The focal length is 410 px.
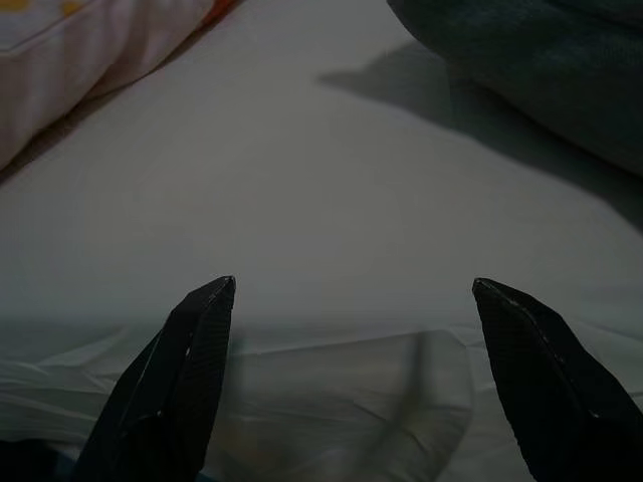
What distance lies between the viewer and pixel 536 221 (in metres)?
0.197

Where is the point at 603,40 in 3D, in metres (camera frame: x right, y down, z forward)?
(0.110, -0.076, 0.157)

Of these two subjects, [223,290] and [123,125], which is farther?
[123,125]

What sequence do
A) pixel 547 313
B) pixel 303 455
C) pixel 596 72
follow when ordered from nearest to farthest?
pixel 547 313 < pixel 596 72 < pixel 303 455

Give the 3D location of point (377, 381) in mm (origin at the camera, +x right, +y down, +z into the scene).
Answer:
(24, 60, 171)

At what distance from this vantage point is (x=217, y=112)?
0.907 feet

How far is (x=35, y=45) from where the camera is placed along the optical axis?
0.225m

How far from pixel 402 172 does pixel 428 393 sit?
0.115 meters

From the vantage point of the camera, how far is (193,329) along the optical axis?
0.082 metres

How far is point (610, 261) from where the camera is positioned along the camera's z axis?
0.591ft

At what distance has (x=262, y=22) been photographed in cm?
37.1

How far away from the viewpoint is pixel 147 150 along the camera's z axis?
0.254 m

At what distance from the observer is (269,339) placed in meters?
0.176

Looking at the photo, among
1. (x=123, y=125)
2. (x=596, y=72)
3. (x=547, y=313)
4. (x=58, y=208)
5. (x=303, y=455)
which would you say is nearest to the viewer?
(x=547, y=313)

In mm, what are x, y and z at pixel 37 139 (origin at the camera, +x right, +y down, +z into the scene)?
(-186, -65, 269)

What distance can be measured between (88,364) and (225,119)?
0.165m

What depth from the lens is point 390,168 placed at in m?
0.227

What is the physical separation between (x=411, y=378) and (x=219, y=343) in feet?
0.337

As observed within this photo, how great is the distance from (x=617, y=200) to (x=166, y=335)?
0.730 ft

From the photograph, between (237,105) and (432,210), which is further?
(237,105)

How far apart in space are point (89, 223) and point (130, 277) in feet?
0.158

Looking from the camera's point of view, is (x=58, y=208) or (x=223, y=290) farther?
(x=58, y=208)

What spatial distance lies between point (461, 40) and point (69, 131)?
0.818 feet
